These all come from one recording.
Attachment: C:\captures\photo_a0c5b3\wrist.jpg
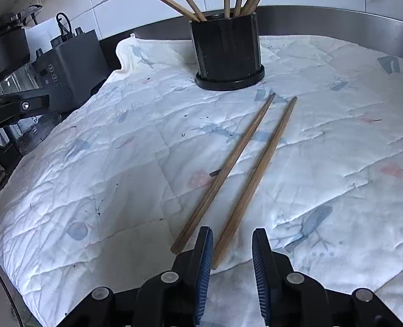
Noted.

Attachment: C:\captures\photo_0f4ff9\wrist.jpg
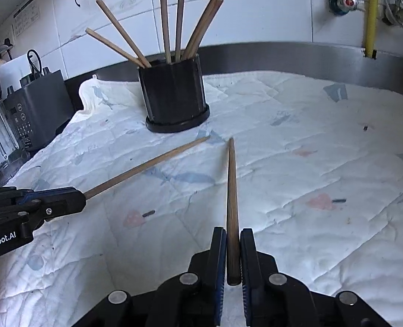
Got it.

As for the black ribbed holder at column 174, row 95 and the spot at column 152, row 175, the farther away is the black ribbed holder at column 174, row 95.
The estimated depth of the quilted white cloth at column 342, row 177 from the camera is 20.5 centimetres.
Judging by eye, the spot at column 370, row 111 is 30.5 centimetres from the camera.
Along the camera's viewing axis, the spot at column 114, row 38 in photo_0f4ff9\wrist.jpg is 47.5 centimetres out.
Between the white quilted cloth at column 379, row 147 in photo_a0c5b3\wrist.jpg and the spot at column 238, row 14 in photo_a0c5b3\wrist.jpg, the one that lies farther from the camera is the spot at column 238, row 14 in photo_a0c5b3\wrist.jpg.
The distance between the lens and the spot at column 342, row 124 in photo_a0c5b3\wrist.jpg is 21.2 centimetres.
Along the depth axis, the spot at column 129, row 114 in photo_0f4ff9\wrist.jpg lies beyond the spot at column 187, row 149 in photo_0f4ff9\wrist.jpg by 16.8 centimetres.
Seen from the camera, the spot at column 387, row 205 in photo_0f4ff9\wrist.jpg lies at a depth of 15.8 centimetres.
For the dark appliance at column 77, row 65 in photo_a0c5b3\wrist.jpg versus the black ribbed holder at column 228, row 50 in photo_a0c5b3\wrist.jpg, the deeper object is the dark appliance.
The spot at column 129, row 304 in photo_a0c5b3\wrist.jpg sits 6.8 centimetres from the camera.
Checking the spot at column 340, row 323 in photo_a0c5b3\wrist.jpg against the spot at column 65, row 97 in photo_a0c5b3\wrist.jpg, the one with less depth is the spot at column 340, row 323 in photo_a0c5b3\wrist.jpg.
